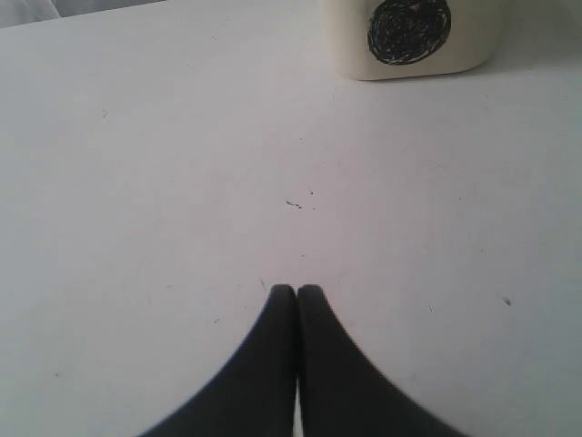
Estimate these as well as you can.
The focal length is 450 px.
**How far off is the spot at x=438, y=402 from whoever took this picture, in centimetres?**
23 cm from the camera.

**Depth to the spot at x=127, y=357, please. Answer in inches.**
That's 11 in.

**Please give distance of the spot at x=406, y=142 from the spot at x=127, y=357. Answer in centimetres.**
About 27 cm.

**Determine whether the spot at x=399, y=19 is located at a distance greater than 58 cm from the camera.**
Nope.

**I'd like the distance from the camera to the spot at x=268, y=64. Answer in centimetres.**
Somewhere near 52 cm.

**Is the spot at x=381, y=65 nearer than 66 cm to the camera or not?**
Yep.

